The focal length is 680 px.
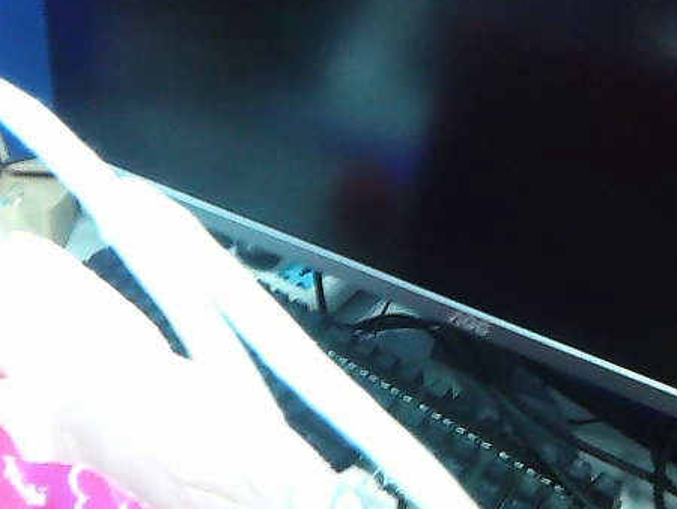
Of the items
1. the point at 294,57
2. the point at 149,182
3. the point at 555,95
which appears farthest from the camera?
the point at 149,182

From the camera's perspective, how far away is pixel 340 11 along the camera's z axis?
1.137 feet

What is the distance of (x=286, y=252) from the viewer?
435 mm

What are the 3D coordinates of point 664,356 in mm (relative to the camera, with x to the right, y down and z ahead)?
(170, 53, 351)

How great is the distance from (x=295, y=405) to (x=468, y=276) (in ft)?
0.506

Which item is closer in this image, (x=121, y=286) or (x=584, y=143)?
(x=584, y=143)

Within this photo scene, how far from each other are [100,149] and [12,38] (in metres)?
0.312

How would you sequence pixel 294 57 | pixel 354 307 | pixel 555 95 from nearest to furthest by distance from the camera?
pixel 555 95 → pixel 294 57 → pixel 354 307

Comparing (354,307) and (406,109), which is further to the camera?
(354,307)

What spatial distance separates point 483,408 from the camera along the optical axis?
46.6cm

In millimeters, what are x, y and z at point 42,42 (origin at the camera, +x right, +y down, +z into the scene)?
(-305, -219, 728)

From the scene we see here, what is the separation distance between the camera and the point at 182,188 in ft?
1.488

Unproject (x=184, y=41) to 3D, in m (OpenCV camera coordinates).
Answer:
(-0.089, -0.123, 0.400)

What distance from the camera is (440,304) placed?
399 mm

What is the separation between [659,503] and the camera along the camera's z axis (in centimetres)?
43.8

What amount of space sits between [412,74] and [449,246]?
97 millimetres

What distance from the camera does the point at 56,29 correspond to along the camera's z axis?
1.448 ft

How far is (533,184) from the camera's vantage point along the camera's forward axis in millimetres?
341

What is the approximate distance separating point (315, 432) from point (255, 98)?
0.693 feet

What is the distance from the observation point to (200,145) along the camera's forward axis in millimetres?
430

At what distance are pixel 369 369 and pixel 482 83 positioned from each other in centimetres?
23.5

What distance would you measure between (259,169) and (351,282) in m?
0.088

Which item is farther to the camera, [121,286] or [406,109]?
[121,286]
